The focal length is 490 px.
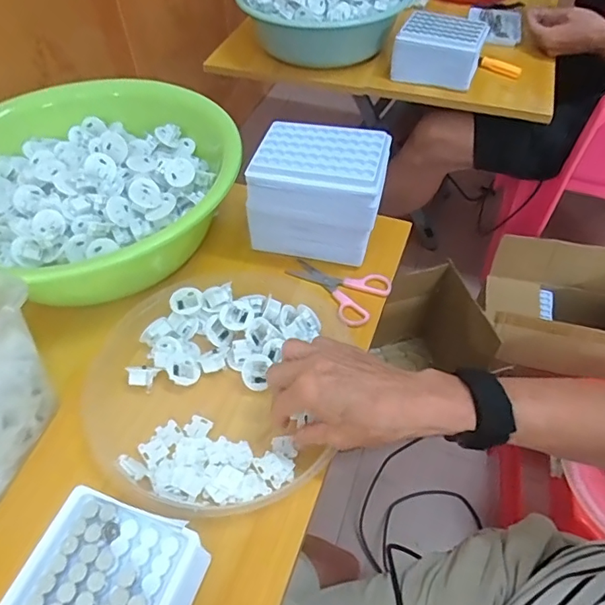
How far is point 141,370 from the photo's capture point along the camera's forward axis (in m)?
0.45

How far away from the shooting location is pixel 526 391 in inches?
13.11

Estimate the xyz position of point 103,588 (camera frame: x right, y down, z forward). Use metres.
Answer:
(-0.123, 0.177, 0.304)

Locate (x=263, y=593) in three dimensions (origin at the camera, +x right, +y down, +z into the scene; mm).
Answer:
(-28, 213, 360)

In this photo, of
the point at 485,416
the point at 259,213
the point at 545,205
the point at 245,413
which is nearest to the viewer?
the point at 485,416

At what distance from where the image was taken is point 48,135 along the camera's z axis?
24.22 inches

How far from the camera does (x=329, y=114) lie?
154.9 cm

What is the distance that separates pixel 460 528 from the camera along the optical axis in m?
0.81

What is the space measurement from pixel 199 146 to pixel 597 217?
1.10 metres

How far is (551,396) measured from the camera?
0.33 meters

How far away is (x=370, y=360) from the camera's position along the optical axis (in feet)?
1.23

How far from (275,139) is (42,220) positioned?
249 mm

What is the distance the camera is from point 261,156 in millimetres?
476

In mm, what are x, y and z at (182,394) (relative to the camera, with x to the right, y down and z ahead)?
(-112, 86, 459)

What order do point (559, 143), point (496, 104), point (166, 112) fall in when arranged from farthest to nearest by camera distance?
point (559, 143) → point (496, 104) → point (166, 112)

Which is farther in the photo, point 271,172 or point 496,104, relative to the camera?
point 496,104

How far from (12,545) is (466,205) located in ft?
4.16

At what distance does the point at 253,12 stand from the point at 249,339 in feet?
1.80

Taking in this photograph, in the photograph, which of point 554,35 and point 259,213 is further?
point 554,35

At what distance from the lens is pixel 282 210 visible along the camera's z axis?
494 mm

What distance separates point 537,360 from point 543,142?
1.231 ft

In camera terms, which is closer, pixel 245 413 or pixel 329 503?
pixel 245 413

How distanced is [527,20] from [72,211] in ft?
2.54
